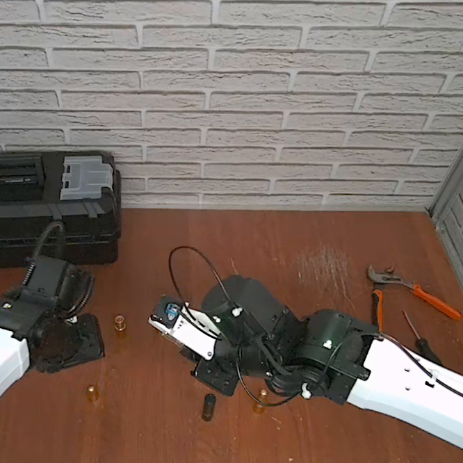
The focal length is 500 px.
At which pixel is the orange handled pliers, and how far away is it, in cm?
(386, 278), 108.7 cm
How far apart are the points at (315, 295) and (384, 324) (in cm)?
14.7
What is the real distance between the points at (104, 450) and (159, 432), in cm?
10.0
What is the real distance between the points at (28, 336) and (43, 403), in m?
0.400
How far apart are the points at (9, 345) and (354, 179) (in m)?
0.951
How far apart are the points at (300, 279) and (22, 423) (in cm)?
63.6
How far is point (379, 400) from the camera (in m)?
0.465
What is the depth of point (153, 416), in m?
0.907
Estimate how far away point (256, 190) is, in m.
1.236
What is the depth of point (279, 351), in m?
0.520
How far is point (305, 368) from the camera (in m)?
0.489
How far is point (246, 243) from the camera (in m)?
1.171
